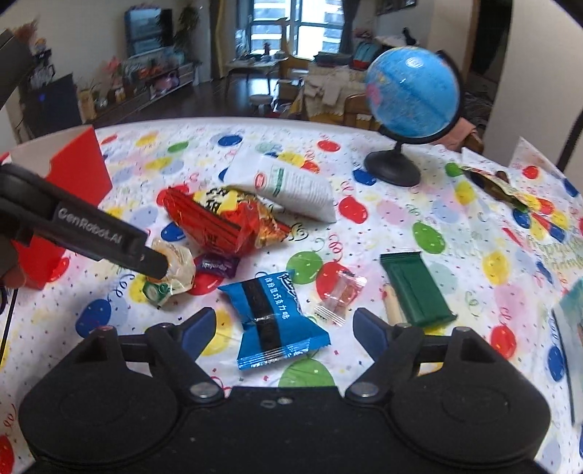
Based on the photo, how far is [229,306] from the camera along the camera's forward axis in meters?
0.229

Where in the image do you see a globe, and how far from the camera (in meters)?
(412, 95), 0.268 meters

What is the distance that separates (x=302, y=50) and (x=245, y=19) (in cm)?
119.6

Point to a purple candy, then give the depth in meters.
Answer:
(217, 266), 0.248 meters

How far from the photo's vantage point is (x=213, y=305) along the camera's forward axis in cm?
22.9

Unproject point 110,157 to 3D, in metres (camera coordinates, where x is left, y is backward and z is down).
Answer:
(0.348, -0.434, -0.180)

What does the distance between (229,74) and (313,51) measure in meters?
1.864

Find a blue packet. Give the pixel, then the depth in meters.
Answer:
(273,321), 0.184 meters

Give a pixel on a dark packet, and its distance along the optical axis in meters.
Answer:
(499, 186), 0.361 meters

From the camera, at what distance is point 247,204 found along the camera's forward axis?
0.766ft

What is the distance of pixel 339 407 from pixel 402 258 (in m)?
0.237

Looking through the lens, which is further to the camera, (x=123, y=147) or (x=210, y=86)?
(x=210, y=86)

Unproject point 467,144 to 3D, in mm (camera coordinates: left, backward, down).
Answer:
(-516, -607, -296)

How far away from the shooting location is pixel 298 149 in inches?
17.26

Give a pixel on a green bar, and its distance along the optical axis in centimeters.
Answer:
[415,288], 23.4 centimeters

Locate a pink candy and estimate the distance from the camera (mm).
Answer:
[341,295], 230 mm

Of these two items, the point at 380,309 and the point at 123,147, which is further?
the point at 123,147

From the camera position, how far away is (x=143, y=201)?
0.331 meters

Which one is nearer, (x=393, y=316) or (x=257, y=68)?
(x=393, y=316)

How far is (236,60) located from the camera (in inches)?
119.05

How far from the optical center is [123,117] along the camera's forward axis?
7.707ft

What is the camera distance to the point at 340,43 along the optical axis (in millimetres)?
3557

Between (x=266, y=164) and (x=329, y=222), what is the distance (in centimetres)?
10.1
